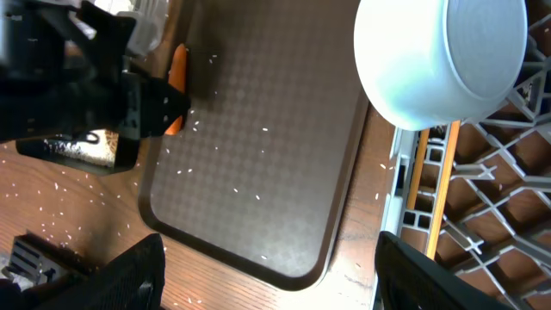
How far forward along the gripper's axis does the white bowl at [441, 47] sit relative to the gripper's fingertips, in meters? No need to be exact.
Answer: 0.09m in the pointing direction.
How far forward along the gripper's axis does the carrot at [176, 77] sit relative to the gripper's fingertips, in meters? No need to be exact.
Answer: 0.34m in the pointing direction.
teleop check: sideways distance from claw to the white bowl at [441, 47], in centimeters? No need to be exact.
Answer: Best guess: 9cm right.
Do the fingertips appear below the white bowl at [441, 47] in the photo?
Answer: Yes.
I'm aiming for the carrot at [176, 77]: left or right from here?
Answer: Left, judging by the image.
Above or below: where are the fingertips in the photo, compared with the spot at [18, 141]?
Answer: The fingertips appear below the spot at [18, 141] in the photo.
